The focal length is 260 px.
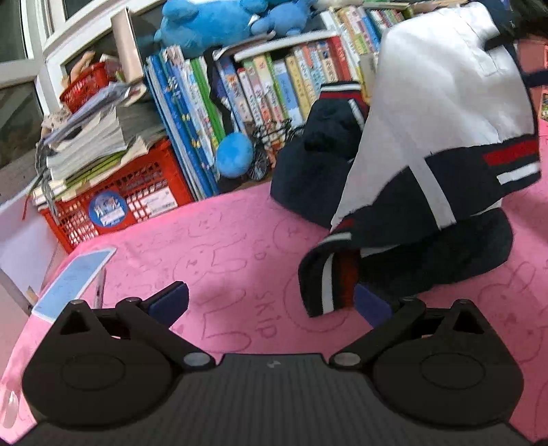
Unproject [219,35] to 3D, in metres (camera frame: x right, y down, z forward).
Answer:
(-0.095, -0.328, 0.359)

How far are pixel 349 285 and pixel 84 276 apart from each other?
43.3 centimetres

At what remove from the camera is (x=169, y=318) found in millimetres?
110

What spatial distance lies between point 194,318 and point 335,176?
236 mm

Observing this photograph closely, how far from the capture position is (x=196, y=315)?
22.7 cm

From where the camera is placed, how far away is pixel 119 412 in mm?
35

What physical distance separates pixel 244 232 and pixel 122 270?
20.1cm

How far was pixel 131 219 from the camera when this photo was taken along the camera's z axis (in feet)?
1.50

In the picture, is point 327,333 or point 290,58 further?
point 290,58

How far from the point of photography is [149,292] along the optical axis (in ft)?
0.90

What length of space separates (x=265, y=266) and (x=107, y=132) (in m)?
0.31

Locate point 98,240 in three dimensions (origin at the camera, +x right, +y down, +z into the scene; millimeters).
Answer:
(-370, 39, 450)

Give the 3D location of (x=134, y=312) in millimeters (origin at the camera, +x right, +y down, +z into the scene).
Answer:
(-52, 33, 81)

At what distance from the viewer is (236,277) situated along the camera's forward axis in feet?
0.85

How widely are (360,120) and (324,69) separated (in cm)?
14.2

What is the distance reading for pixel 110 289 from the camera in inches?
12.00

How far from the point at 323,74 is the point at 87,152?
44.3 cm

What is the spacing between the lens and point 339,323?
7.01 inches

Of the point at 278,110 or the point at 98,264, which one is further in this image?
the point at 278,110

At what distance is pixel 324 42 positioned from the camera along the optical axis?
38.5cm

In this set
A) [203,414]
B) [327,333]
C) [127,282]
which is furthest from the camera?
[127,282]

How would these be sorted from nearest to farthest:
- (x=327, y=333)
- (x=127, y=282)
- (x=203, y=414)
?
(x=203, y=414), (x=327, y=333), (x=127, y=282)

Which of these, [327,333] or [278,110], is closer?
[327,333]
